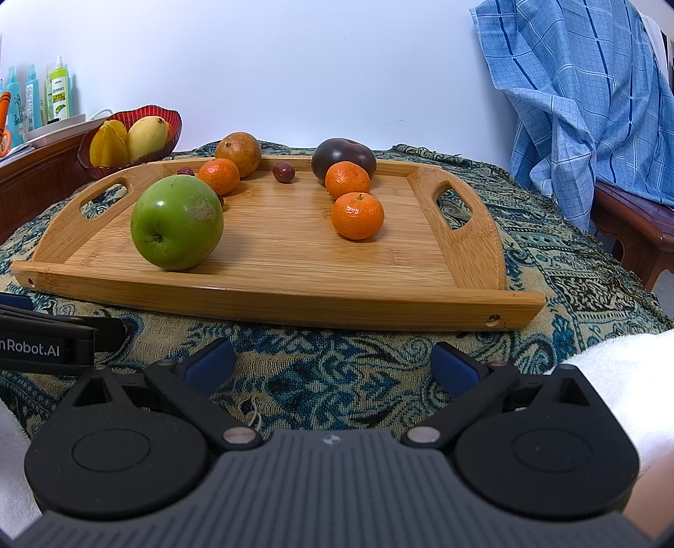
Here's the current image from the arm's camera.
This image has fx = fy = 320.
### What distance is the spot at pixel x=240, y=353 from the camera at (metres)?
0.152 m

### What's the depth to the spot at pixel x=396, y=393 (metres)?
0.138 m

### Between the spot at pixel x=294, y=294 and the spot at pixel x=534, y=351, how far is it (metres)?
0.137 m

